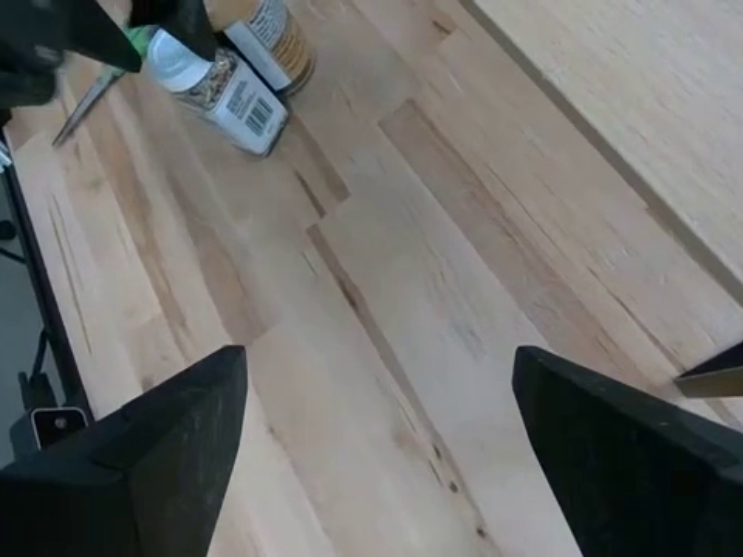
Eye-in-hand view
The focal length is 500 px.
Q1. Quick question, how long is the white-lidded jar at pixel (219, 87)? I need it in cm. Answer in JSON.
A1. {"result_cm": 11.0}

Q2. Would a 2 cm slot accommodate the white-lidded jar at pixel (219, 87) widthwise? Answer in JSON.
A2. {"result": false}

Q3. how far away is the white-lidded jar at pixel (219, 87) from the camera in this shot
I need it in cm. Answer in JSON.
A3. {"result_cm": 32.2}

